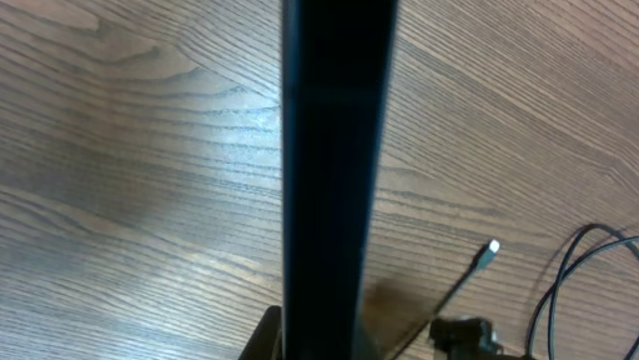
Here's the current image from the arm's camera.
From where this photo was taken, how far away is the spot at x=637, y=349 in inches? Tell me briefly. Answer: 19.7 inches or so.
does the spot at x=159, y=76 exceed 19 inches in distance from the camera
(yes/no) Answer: No
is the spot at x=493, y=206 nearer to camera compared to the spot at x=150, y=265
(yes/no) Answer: No
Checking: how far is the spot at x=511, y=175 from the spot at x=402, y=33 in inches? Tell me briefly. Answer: 6.8 inches
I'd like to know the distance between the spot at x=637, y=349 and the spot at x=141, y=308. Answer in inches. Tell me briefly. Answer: Roughly 22.1 inches in a straight line.
